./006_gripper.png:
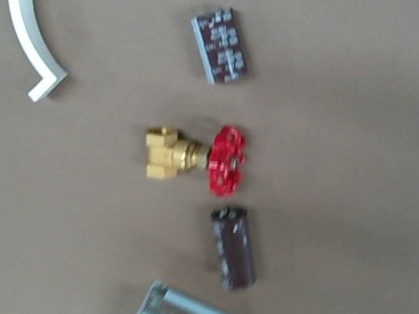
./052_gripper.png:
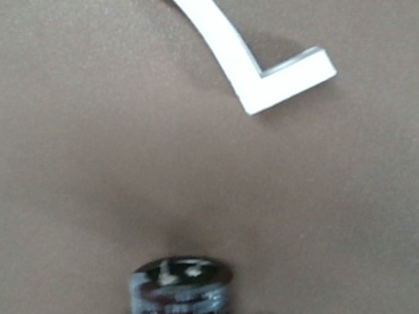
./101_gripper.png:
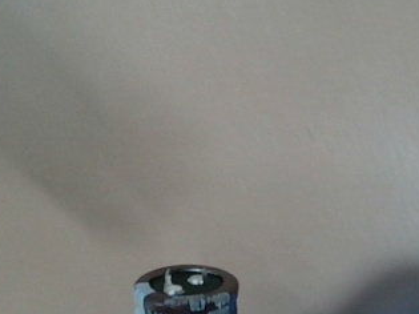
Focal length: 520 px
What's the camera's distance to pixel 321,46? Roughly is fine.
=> approximately 23 cm
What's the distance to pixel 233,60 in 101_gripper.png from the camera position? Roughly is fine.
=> approximately 23 cm
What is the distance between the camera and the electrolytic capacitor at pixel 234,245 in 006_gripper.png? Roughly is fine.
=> approximately 40 cm
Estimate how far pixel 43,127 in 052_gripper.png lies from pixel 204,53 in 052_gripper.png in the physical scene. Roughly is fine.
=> approximately 5 cm
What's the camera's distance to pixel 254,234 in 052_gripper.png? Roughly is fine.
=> approximately 16 cm
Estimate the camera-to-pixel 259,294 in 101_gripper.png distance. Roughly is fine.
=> approximately 25 cm
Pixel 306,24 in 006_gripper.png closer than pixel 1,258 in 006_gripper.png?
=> yes
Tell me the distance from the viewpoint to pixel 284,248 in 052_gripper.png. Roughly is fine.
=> approximately 17 cm
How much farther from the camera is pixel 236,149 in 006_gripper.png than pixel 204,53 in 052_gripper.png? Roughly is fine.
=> 21 cm
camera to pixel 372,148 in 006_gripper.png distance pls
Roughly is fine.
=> approximately 39 cm
